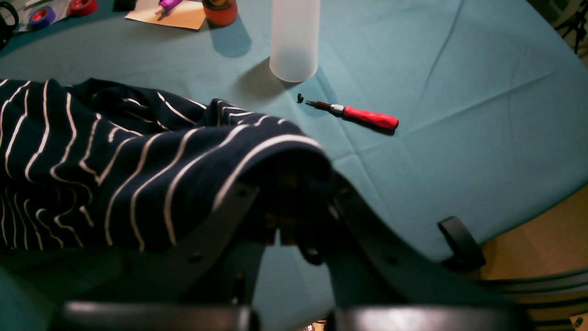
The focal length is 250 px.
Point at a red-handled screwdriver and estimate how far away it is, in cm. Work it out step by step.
Position in the image: (380, 120)
Edges: (306, 100), (397, 125)
Size in the image = sqrt((397 - 306)^2 + (125 - 100)^2) = 94 px
Actual size: about 14.3 cm
Distance from the camera = focal length * actual size / size in the image = 250 * 14.3 / 94 = 38.0 cm
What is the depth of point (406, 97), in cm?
41.4
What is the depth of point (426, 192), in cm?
34.7
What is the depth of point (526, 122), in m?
0.398
